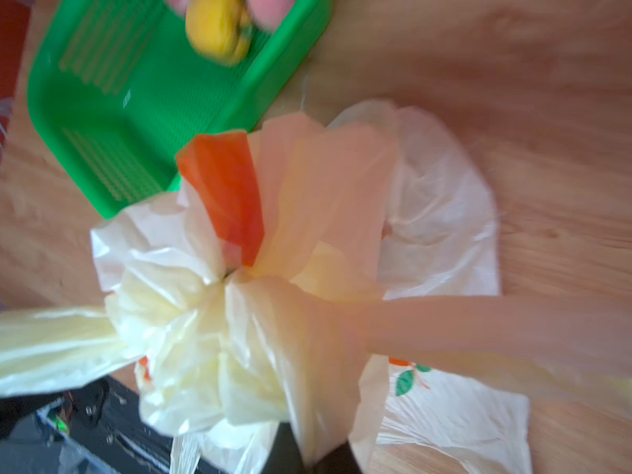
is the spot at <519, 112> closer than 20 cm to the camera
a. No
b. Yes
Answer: a.
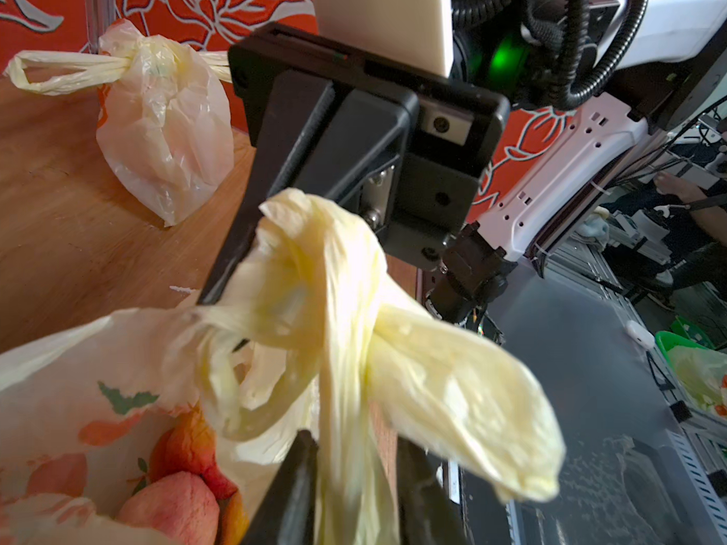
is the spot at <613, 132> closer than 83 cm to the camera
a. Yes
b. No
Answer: a.
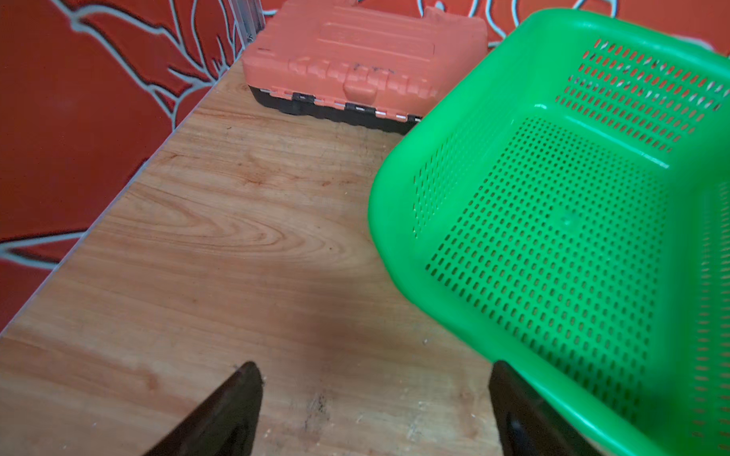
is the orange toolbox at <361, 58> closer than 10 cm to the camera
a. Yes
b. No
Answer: b.
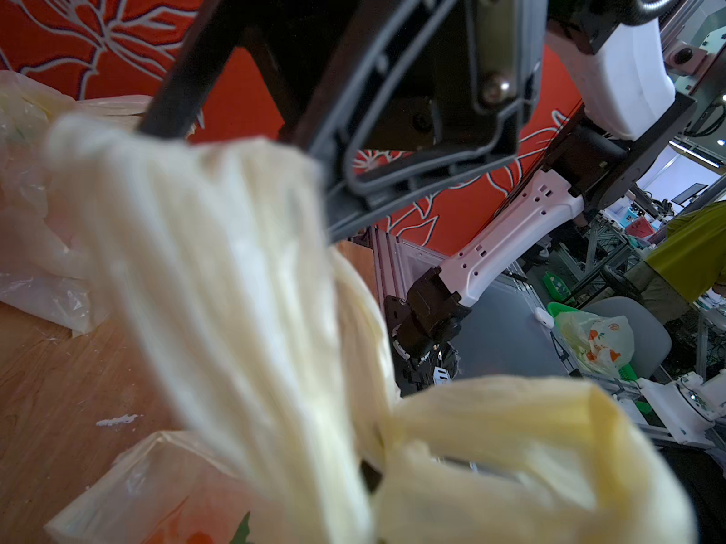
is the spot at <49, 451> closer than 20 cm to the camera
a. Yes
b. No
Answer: b.
